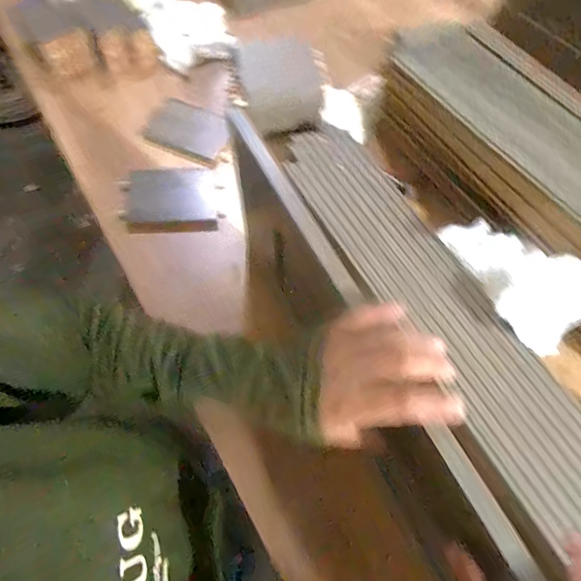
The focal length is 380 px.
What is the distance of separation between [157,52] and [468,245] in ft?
2.417

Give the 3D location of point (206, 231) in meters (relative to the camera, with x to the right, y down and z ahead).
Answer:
(-0.145, -0.102, 0.648)

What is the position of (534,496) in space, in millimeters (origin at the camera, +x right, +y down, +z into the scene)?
(258, 218, 420)

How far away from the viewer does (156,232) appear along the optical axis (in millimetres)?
631

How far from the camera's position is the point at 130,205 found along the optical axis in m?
0.650

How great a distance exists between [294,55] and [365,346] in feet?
2.148

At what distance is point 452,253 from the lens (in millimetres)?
596

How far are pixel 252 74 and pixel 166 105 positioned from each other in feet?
0.606

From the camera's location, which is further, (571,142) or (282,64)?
(282,64)

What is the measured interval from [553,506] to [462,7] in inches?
46.39

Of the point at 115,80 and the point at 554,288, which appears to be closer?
the point at 554,288

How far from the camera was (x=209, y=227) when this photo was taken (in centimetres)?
64.7

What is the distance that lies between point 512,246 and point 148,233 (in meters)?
0.571

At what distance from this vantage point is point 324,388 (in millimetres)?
279

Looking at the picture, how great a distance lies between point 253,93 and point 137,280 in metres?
0.408

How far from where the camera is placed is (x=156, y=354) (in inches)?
13.06

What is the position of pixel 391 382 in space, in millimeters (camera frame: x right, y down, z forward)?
(70, 64, 271)

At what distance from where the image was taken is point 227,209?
2.276 feet

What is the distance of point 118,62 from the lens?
76.8cm

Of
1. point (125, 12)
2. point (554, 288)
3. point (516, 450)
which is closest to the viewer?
point (516, 450)

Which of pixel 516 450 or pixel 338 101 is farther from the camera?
pixel 338 101

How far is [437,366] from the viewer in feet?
0.914

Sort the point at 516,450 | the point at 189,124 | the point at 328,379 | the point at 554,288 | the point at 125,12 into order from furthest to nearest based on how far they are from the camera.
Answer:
the point at 125,12
the point at 189,124
the point at 554,288
the point at 516,450
the point at 328,379
